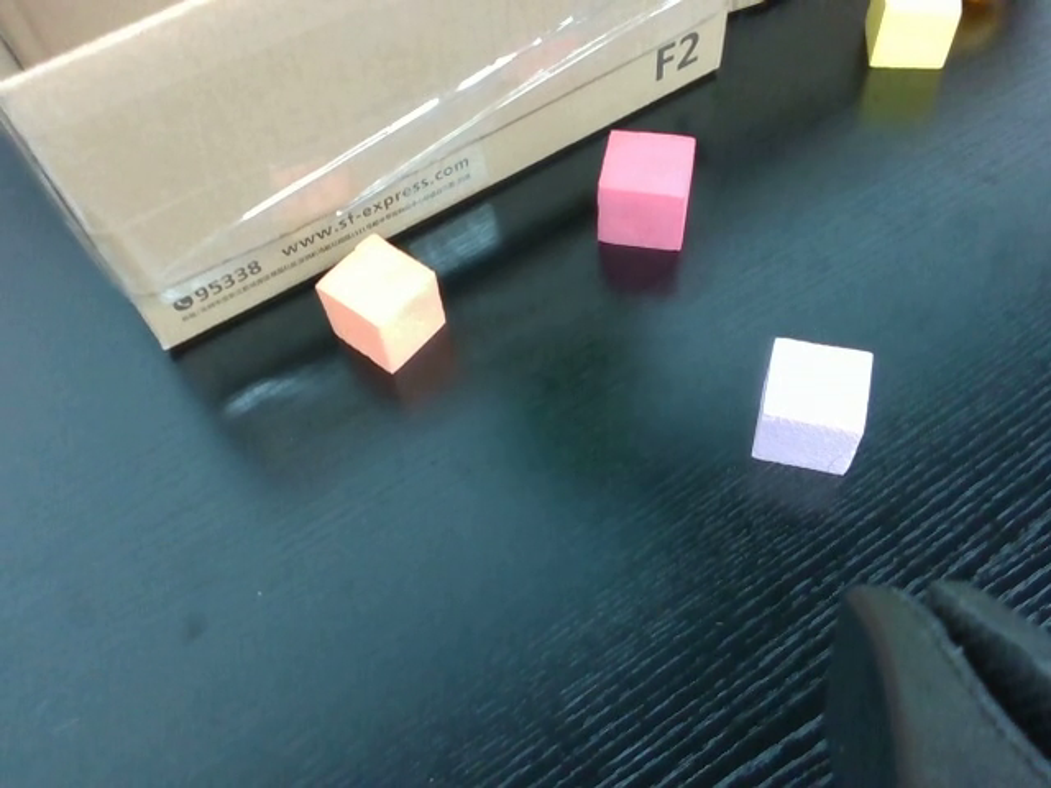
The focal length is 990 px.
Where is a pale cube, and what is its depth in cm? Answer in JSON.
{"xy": [812, 404], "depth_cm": 36.9}
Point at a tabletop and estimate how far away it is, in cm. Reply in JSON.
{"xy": [493, 623], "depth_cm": 37.1}
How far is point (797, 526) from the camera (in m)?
0.382
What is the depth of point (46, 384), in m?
0.447
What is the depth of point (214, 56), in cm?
34.7
